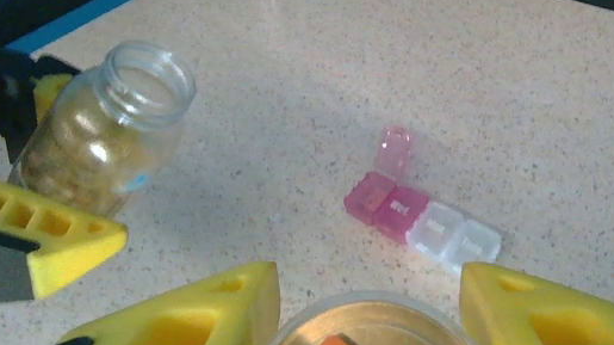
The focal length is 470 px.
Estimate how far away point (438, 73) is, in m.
0.484
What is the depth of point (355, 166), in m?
0.409
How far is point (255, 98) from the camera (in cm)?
48.8
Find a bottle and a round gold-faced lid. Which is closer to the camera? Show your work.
Bottle: at (109, 131), depth ≈ 17.6 cm
Round gold-faced lid: at (411, 342), depth ≈ 7.1 cm
Compare the depths: 7.1 < 17.6
Closer to the camera: round gold-faced lid
